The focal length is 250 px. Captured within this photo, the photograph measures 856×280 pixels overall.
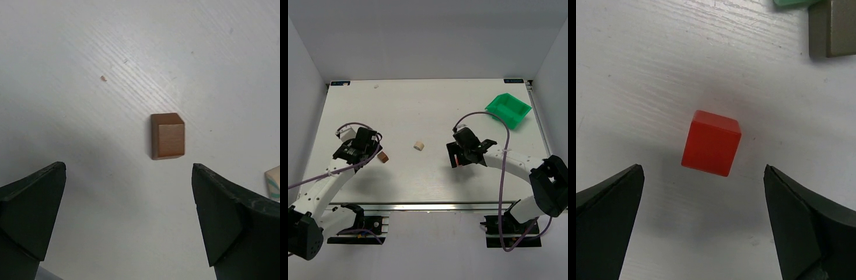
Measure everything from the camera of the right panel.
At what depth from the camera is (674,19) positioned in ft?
0.49

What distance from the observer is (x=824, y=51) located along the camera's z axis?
0.438ft

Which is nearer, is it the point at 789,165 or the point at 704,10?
the point at 704,10

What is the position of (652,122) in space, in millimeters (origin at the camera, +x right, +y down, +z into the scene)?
(-44, -12, 172)

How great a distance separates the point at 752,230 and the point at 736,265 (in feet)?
0.13

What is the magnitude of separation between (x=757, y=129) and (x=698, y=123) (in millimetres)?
49

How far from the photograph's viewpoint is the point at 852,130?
6.77 inches

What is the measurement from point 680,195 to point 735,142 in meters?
0.07

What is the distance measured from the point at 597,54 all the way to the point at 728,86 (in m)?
0.09

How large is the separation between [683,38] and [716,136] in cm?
6.5

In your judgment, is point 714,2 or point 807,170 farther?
point 807,170

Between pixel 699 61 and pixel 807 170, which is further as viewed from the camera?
pixel 807 170

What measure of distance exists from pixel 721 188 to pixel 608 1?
0.14 meters

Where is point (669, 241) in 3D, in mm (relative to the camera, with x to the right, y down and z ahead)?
(-39, 85, 206)

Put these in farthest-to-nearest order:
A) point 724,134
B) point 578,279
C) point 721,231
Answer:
1. point 721,231
2. point 724,134
3. point 578,279

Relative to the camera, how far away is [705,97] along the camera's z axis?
0.545 ft

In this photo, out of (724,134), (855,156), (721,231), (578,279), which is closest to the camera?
(578,279)

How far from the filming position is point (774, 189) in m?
0.12

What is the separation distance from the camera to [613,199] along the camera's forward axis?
0.10 m

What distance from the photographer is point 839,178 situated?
0.604 ft

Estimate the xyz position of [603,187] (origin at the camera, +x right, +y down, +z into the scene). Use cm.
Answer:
(-4.7, 2.0, 10.4)

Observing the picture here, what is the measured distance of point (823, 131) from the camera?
17.3 cm

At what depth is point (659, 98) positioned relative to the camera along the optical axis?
16.7 cm
